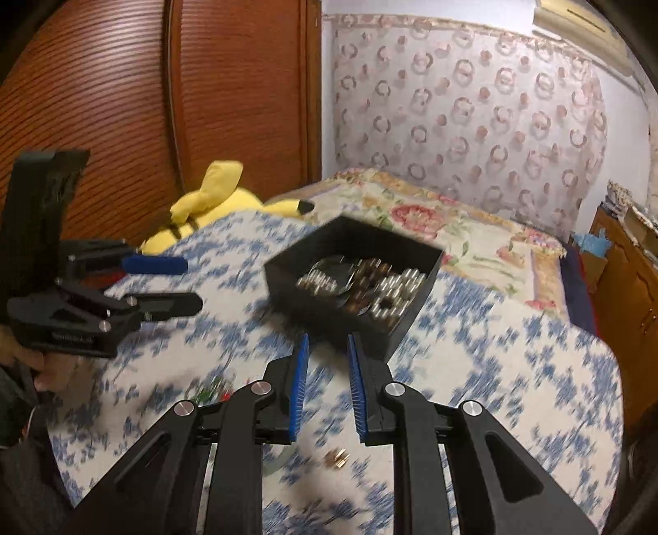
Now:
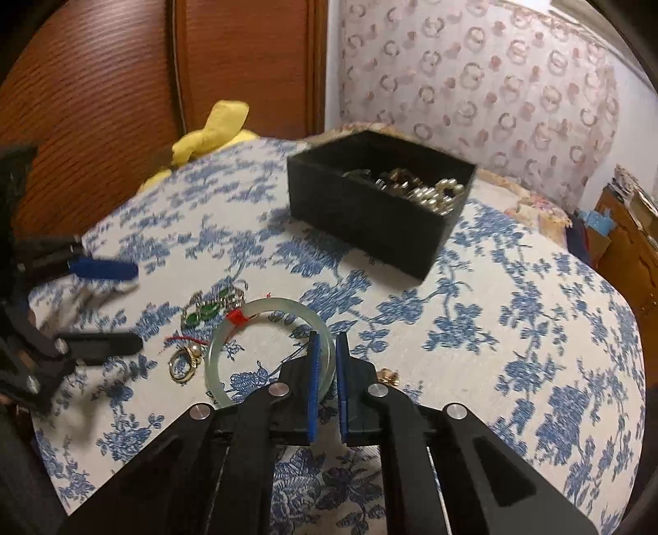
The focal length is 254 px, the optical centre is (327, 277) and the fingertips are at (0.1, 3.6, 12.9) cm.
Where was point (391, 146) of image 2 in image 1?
[366, 231]
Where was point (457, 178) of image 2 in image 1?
[421, 267]
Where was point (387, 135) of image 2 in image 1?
[361, 218]
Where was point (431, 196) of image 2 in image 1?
[395, 288]
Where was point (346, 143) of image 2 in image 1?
[321, 234]
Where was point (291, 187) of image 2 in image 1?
[269, 286]
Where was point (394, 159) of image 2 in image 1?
[367, 244]
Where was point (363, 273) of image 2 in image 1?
[328, 366]
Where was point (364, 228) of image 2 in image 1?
[329, 327]
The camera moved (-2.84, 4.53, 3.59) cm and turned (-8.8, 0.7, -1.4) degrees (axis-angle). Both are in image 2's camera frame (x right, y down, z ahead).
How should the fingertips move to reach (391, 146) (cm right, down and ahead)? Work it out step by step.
Match in image 1: (366, 231)
Lens distortion: too large to triangulate
Depth by eye ≈ 23.9 cm
Right of the camera ≈ 6.8 cm
Down from the camera ≈ -14.0 cm
Offset = (right, down, depth) - fingertips = (6.8, -14.0, 23.9) - (0.1, 3.6, 12.9) = (6.7, -17.6, 11.0) cm
Between the fingers? no
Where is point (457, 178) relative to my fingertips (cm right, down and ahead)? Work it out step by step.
Match in image 1: (421, 267)
Lens distortion: too large to triangulate
Depth by eye ≈ 21.3 cm
Right of the camera ≈ 12.8 cm
Down from the camera ≈ -9.7 cm
Offset = (right, down, depth) - fingertips = (12.8, -9.7, 21.3) - (0.1, 3.6, 12.9) = (12.7, -13.3, 8.4) cm
Between the fingers? no
